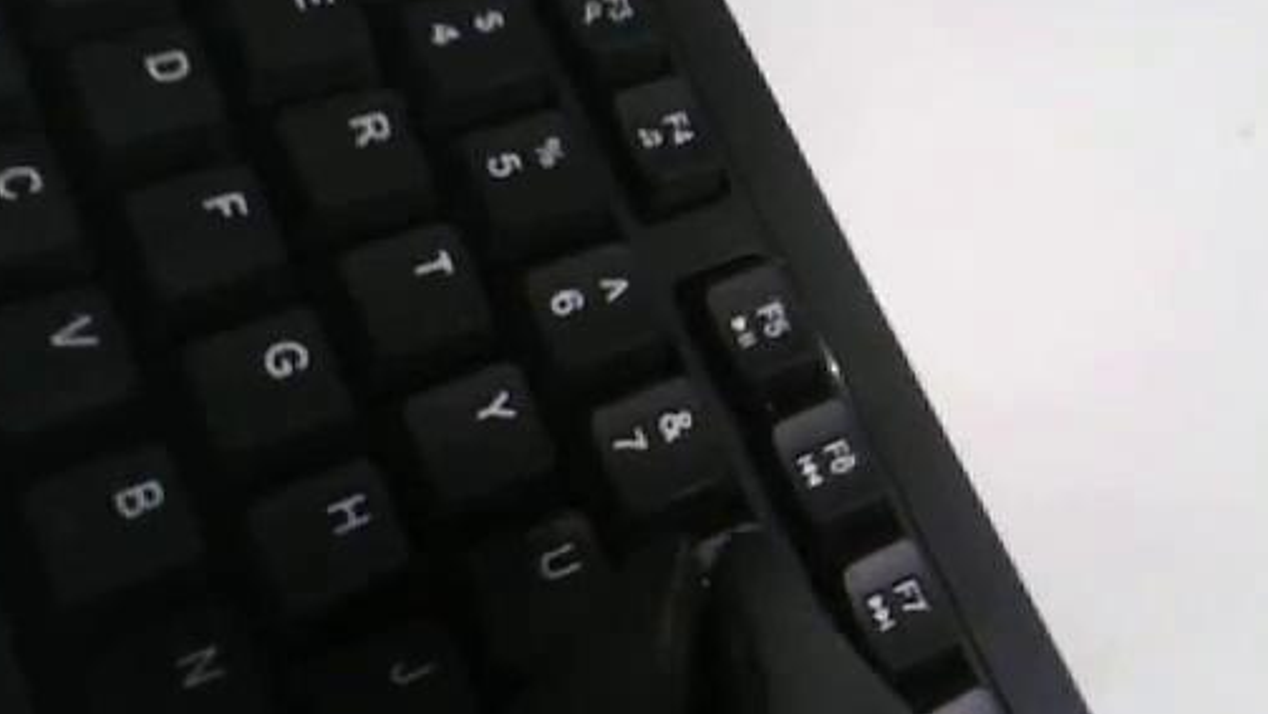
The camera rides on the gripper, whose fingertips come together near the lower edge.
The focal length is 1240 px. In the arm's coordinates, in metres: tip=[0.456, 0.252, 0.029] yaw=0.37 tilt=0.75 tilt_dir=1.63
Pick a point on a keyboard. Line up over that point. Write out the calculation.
Keyboard: at (369, 253)
Going straight down, the gripper lands at: (644, 703)
Offset right in the image ≈ -0.034 m
Offset up in the image ≈ 0.050 m
Image right, in the arm's axes = (cos(yaw), sin(yaw)) = (cos(0.37), sin(0.37)) = (0.932, 0.362)
Image up, in the arm's axes = (-sin(yaw), cos(yaw)) = (-0.362, 0.932)
Move = offset right * image right + offset up * image up = -0.034 * (0.932, 0.362) + 0.050 * (-0.362, 0.932) = (-0.050, 0.034) m
Target = tip + move = (0.456, 0.252) + (-0.050, 0.034) = (0.406, 0.286) m
Distance to move = sqrt((-0.050)^2 + 0.034^2) = 0.060 m
Lined up to begin with (within 0.02 m)? 0.060 >= 0.02, so no
